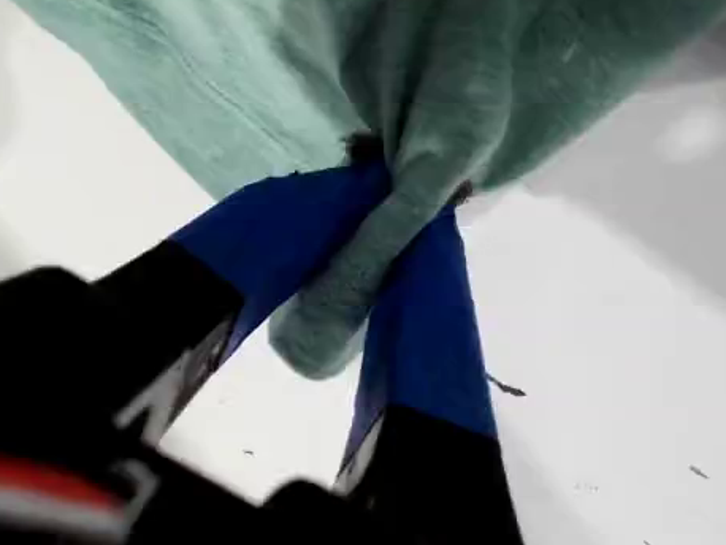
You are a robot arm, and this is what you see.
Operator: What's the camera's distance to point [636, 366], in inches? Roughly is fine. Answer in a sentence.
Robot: Point [636, 366] sits 7 in from the camera.
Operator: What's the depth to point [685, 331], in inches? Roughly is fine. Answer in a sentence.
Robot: The depth of point [685, 331] is 7 in.
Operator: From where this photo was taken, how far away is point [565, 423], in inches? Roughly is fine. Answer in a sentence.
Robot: The picture puts point [565, 423] at a depth of 8 in.
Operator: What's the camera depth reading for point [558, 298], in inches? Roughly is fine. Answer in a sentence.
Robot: Along the camera's viewing axis, point [558, 298] is 7 in out.
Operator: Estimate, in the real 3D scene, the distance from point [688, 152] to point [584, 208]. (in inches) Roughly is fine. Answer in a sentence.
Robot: Point [688, 152] and point [584, 208] are 1 in apart.
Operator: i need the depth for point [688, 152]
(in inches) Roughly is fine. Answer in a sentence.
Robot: From where the picture was taken, point [688, 152] is about 6 in away.
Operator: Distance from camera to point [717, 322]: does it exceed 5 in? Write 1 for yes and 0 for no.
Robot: 1
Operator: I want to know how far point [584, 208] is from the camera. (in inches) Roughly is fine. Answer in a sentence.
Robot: Seen from the camera, point [584, 208] lies at a depth of 6 in.
